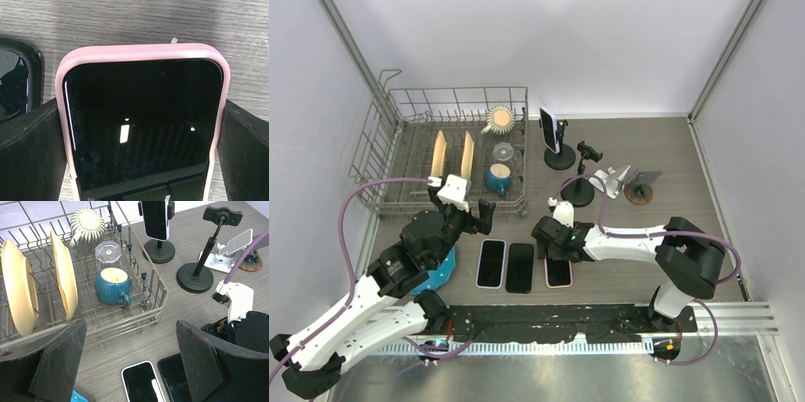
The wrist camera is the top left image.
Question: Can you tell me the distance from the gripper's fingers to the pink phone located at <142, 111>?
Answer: Approx. 3.2 cm

